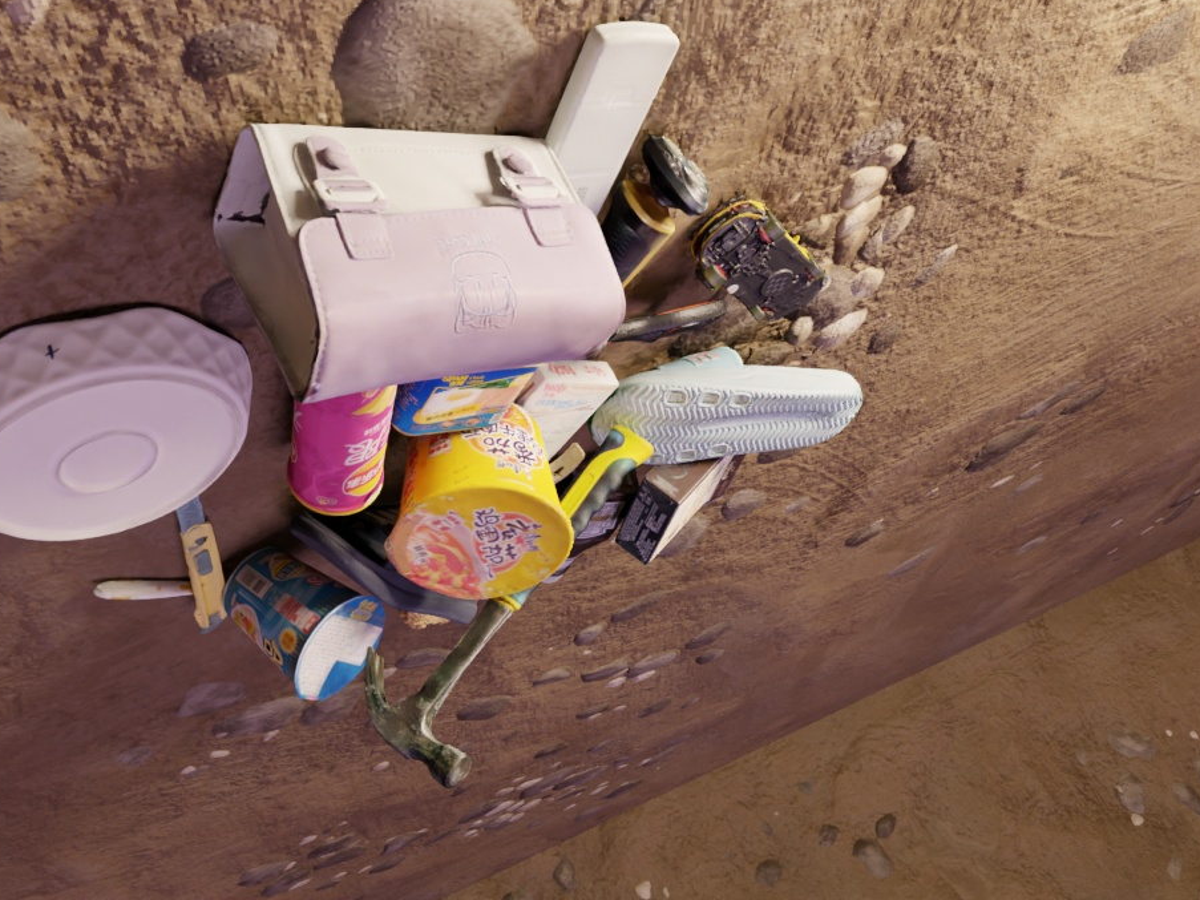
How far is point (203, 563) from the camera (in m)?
0.957
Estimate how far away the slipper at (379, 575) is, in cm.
104.8
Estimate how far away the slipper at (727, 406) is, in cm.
107.9
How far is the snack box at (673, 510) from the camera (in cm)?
115.2
